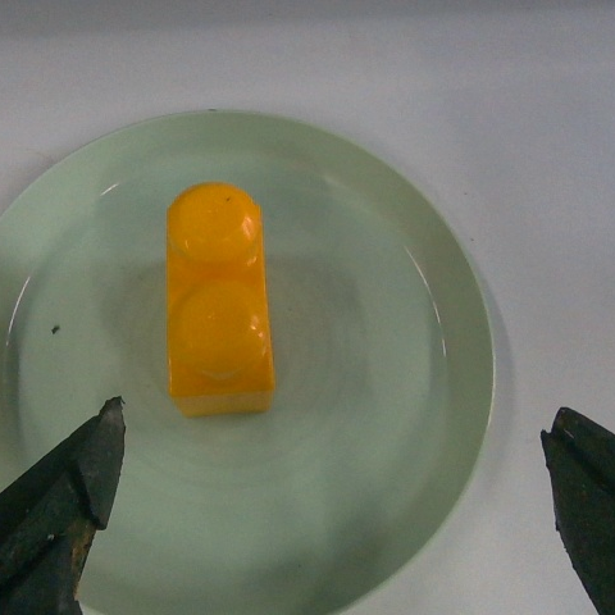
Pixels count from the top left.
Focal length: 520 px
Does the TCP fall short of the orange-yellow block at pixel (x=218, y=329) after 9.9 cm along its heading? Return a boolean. false
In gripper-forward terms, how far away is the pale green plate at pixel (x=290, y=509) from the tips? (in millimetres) I'd say 44 mm.
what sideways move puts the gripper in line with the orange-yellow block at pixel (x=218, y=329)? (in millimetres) Should be 26 mm to the left.
